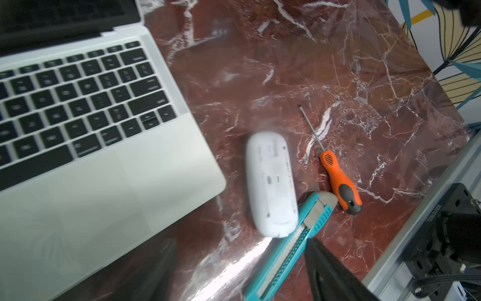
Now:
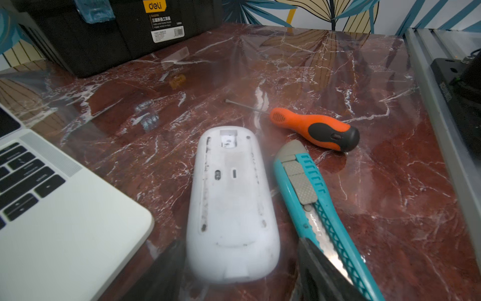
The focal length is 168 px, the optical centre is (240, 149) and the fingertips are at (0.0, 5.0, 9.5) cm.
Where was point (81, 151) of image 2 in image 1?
[183, 84]
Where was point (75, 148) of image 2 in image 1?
[178, 76]
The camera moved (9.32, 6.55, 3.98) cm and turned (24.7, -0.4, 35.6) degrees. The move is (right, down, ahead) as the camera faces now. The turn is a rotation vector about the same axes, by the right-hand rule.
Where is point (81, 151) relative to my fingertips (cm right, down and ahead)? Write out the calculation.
Same point in image 1: (183, 84)
Lens distortion: small
Corrected for the turn = (183, 84) rotated by (-24.7, 0.4, -35.6) degrees = (181, 198)
Shift in x = 181 − 81 = 100 px
Pixels from centre = 181 − 240 = -59 px
Depth = (focal length × move right − pixels from centre × move ahead) ÷ shift = (168 × 9.32 − (-59) × 3.98) ÷ 100 = (1565.76 − (-234.82)) ÷ 100 = 1800.58 ÷ 100 = 18.0 cm
Right of the camera = (x − centre x) × depth ÷ focal length = (81 − 240) × 18.0 ÷ 168 = -17.0 cm
Down from the camera = (y − centre y) × depth ÷ focal length = (151 − 149) × 18.0 ÷ 168 = 0.2 cm
Offset = (right, down, depth) − fingertips = (-17.0, 0.2, 18.0) − (0.0, 5.0, 9.5) = (-17.0, -4.8, 8.5) cm
Between the fingers? no
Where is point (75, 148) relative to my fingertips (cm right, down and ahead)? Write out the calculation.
Same point in image 1: (178, 76)
Lens distortion: small
Corrected for the turn = (178, 76) rotated by (-24.7, 0.4, -35.6) degrees = (173, 195)
Shift in x = 173 − 75 = 98 px
Pixels from centre = 173 − 240 = -67 px
Depth = (focal length × move right − pixels from centre × move ahead) ÷ shift = (168 × 9.32 − (-67) × 3.98) ÷ 98 = (1565.76 − (-266.66)) ÷ 98 = 1832.42 ÷ 98 = 18.7 cm
Right of the camera = (x − centre x) × depth ÷ focal length = (75 − 240) × 18.7 ÷ 168 = -18.4 cm
Down from the camera = (y − centre y) × depth ÷ focal length = (148 − 149) × 18.7 ÷ 168 = -0.1 cm
Offset = (right, down, depth) − fingertips = (-18.4, -0.1, 18.7) − (0.0, 5.0, 9.5) = (-18.4, -5.1, 9.2) cm
Between the fingers? no
